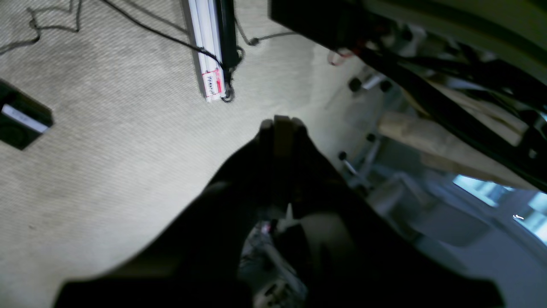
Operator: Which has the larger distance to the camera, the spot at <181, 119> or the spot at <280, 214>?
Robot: The spot at <181, 119>.
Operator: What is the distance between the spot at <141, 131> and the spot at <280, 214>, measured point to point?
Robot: Approximately 72.2 cm.
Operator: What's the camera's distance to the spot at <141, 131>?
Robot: Approximately 68.9 cm.
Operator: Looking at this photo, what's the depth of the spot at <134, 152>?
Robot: Approximately 71.6 cm.
